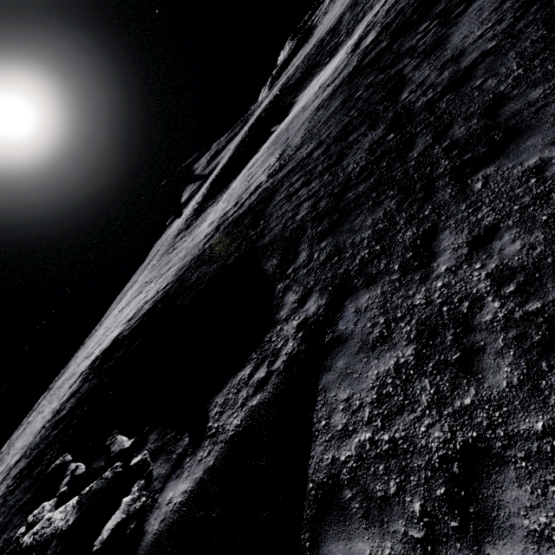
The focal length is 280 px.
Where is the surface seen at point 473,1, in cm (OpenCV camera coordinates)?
(781, -1103, 1108)

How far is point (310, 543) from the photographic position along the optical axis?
4133 millimetres

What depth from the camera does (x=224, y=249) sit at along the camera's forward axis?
13539mm

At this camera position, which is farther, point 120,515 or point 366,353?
point 120,515

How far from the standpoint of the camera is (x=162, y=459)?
7.30 m

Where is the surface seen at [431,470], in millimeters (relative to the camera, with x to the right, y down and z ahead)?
(2035, 2550, 3668)

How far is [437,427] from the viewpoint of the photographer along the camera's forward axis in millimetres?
3896

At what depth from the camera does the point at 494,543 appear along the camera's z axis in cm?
296

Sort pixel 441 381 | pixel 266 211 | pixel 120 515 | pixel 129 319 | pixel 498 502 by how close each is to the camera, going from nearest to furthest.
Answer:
pixel 498 502, pixel 441 381, pixel 120 515, pixel 266 211, pixel 129 319

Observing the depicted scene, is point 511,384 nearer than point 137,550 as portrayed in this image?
Yes

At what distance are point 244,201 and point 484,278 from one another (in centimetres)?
1392

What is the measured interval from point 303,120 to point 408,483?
20405mm

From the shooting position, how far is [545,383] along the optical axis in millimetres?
3412

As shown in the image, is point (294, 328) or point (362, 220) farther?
point (362, 220)

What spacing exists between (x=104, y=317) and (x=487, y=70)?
122 ft

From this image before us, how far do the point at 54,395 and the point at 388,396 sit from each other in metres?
23.0

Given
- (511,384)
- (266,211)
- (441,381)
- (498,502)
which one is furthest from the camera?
(266,211)

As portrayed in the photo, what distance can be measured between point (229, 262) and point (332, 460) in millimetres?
8980

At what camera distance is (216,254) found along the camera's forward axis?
13.8 metres

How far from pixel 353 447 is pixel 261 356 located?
3.40m

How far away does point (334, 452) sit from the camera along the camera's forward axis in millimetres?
4668

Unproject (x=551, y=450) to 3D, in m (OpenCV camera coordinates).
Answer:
(3.03, 1.91, 3.07)

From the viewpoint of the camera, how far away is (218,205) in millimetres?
24297
